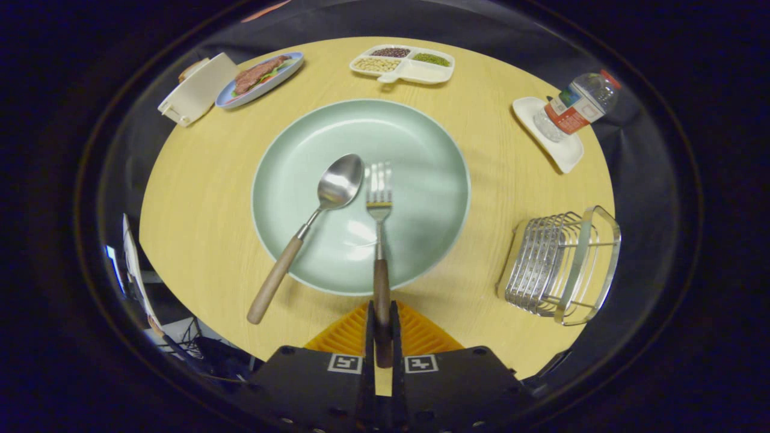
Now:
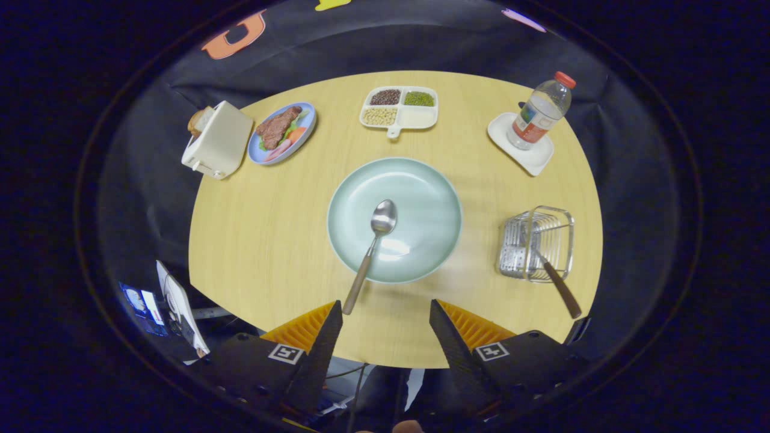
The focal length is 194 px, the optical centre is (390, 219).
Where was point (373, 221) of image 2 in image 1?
[322, 183]
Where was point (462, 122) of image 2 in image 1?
[480, 91]
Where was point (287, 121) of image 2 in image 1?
[270, 67]
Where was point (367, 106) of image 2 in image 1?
[365, 56]
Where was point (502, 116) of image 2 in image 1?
[529, 99]
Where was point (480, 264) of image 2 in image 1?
[478, 279]
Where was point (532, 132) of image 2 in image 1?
[571, 118]
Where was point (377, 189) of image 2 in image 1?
[343, 138]
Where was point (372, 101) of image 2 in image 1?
[372, 53]
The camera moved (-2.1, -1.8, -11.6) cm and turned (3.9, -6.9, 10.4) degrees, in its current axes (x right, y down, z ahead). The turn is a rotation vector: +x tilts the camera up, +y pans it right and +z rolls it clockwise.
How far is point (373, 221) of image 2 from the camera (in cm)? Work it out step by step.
Same point in image 1: (322, 183)
Lens distortion: too large to triangulate
Depth ≈ 29.7 cm
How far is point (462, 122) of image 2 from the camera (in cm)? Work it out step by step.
Same point in image 1: (480, 91)
Lens distortion: too large to triangulate
Depth ≈ 33.1 cm
